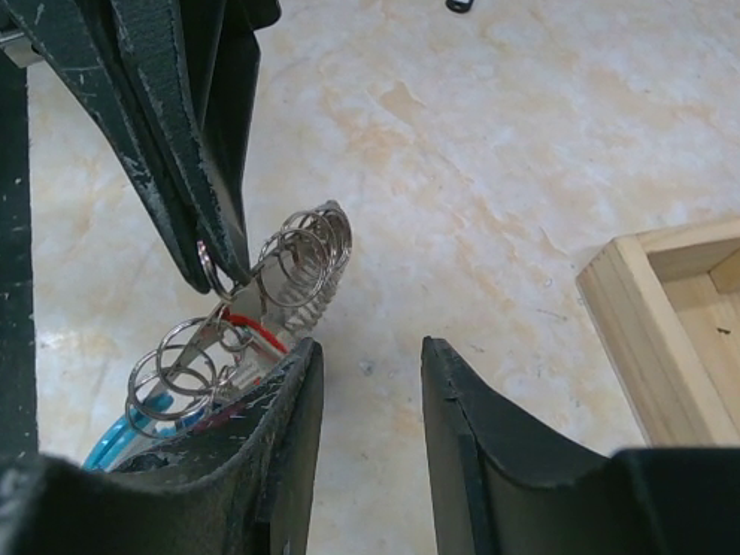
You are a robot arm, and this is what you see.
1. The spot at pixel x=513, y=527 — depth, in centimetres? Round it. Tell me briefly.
The spot at pixel x=513, y=527 sits 5 cm from the camera.
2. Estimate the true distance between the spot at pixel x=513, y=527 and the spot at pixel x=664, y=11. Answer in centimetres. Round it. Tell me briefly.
distance from the spot at pixel x=513, y=527 to the spot at pixel x=664, y=11 is roughly 60 cm
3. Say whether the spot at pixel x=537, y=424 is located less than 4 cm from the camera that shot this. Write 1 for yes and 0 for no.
0
